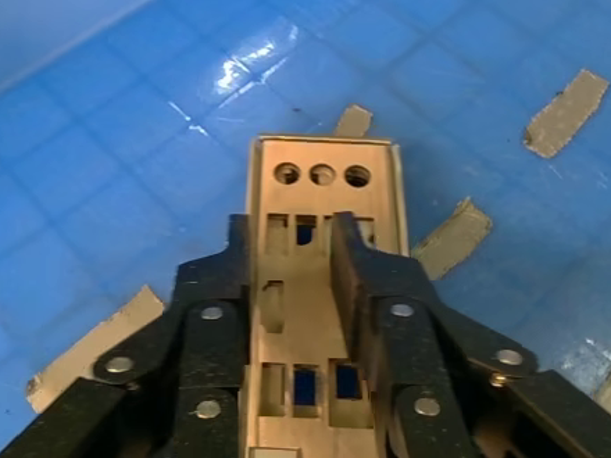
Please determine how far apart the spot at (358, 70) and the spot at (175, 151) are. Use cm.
7.7 cm

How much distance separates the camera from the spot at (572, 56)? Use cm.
23.9 cm

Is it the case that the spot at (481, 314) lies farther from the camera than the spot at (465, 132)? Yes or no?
No

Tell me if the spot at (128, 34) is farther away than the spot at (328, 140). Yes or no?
Yes

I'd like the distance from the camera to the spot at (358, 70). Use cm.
23.3 cm

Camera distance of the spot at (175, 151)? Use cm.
21.0 cm

